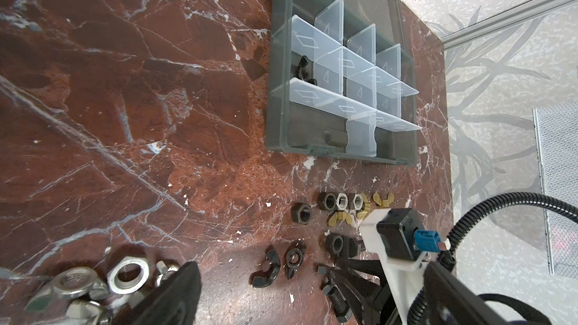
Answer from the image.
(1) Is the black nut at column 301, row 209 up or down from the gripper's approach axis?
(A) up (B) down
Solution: B
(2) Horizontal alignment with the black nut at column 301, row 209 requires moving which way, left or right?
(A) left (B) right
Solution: A
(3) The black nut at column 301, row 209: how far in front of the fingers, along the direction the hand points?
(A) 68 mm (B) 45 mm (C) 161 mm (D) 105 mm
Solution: C
